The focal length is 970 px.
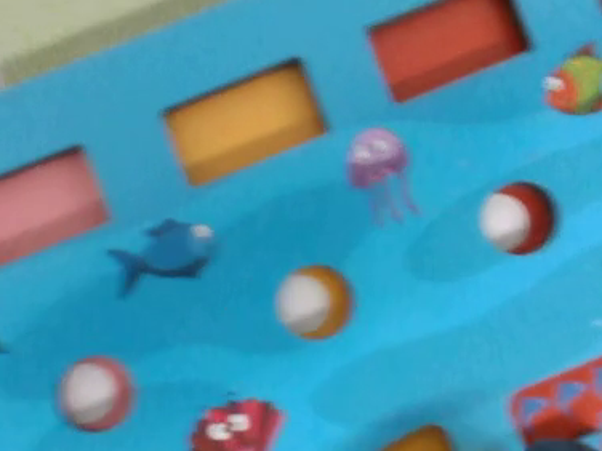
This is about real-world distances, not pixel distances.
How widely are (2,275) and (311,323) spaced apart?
0.053 meters

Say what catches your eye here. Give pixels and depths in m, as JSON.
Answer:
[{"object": "blue board", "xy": [37, 354], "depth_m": 0.159}]

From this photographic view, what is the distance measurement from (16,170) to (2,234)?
0.011 metres

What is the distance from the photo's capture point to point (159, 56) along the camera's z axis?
167 millimetres

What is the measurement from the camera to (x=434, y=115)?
0.171 meters

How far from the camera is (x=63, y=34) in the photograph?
0.559 feet

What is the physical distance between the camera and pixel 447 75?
0.174m

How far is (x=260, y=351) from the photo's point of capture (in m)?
0.163

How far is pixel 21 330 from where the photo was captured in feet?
0.523

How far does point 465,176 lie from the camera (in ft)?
0.558

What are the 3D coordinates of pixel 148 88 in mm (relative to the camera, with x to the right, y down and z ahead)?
(-26, -23, 166)

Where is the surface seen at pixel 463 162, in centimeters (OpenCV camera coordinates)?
(2.8, -1.1, 17.0)

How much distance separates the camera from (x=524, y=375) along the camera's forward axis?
0.168 meters

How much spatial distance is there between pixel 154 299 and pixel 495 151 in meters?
0.064

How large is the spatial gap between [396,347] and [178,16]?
6.9 centimetres
